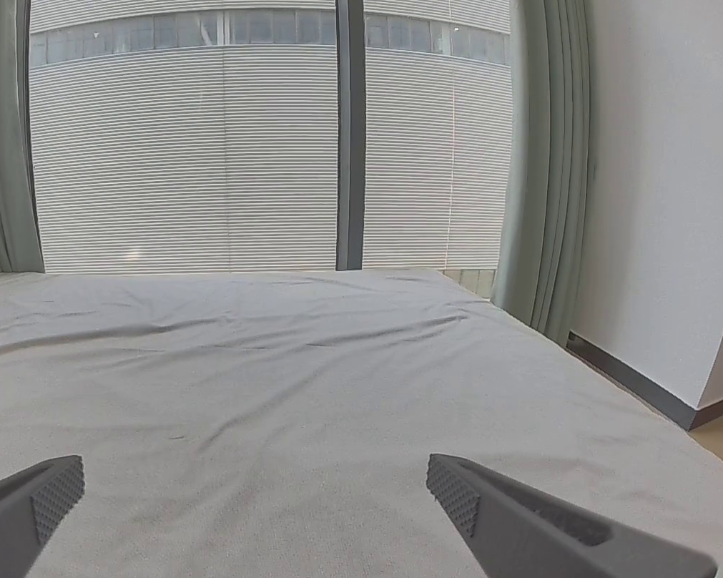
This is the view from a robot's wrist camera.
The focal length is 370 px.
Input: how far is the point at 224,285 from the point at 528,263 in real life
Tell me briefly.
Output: Going straight from the point at 528,263 to the point at 224,285 covers 128 centimetres.
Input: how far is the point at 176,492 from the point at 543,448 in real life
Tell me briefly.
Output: Going straight from the point at 543,448 to the point at 176,492 covers 54 centimetres.
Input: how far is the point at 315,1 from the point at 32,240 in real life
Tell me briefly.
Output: Going straight from the point at 32,240 to the point at 315,1 covers 158 centimetres.
